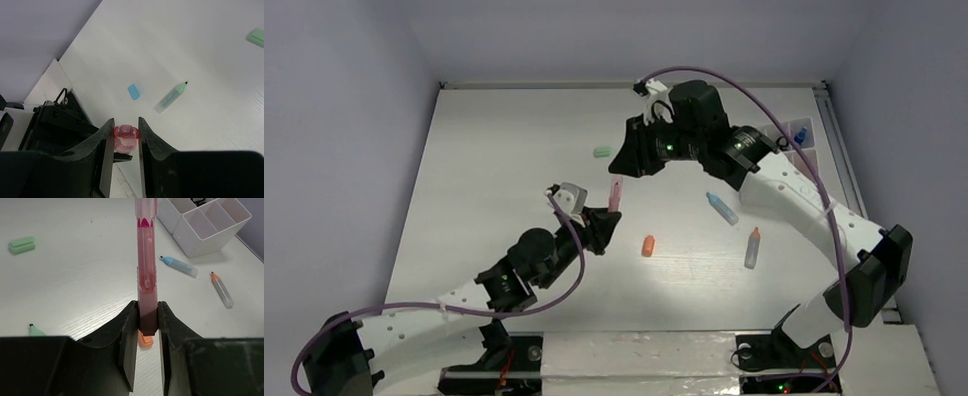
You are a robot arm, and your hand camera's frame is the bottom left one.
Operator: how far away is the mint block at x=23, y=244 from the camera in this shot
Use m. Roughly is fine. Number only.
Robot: 0.35
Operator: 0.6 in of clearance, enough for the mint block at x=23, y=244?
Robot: No
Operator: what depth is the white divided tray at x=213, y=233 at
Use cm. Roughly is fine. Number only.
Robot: 48
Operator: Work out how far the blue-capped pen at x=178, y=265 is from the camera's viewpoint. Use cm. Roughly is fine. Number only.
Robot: 47
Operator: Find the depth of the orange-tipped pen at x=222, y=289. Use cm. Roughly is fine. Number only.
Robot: 47
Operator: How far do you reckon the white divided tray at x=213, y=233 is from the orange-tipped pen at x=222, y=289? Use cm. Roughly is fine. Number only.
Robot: 14
